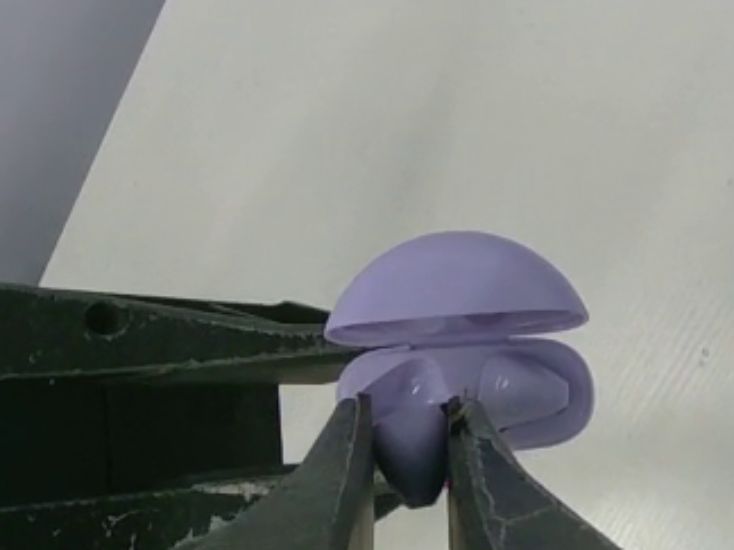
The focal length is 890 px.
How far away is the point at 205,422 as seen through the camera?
0.728 feet

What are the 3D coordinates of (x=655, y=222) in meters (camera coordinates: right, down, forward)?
(0.141, -0.025, 0.424)

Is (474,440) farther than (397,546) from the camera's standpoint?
No

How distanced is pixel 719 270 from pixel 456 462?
12.83 inches

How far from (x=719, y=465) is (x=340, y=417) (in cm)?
31.0

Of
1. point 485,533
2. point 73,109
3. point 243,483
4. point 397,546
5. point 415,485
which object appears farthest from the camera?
point 73,109

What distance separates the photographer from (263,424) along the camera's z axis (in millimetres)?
234

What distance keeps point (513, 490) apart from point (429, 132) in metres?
0.423

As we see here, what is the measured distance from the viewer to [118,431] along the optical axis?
0.678ft

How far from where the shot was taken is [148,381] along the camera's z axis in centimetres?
19.3

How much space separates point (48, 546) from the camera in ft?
0.569

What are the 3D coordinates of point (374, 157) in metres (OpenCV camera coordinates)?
(0.006, -0.069, 0.528)

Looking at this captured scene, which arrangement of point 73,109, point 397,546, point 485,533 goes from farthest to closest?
1. point 73,109
2. point 397,546
3. point 485,533

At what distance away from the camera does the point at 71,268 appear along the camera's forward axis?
668mm

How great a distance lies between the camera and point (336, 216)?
53.6 centimetres

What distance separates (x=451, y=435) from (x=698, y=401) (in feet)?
1.011

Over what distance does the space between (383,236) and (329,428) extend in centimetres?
39.0

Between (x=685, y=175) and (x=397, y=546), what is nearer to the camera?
(x=685, y=175)

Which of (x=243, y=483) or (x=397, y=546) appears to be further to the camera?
(x=397, y=546)

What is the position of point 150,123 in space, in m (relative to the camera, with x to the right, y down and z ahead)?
(-0.153, -0.107, 0.646)

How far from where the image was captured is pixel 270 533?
0.088 meters

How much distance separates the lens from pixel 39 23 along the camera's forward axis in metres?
0.662

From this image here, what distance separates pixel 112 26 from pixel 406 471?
2.069 feet
